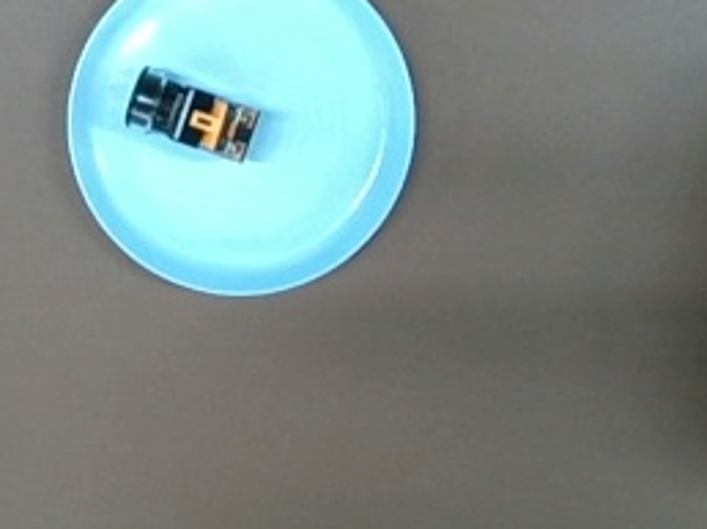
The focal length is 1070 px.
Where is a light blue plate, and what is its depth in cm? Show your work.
Pixel: (264, 31)
Opposite edges: (69, 121), (415, 121)
Apparent span = 415 - 69 = 346 px
True span: about 18.6 cm
Depth = focal length * true span / apparent span = 1070 * 18.6 / 346 = 57.5 cm
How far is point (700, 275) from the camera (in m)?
0.60
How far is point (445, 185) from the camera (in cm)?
59.2
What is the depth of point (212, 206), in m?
0.59
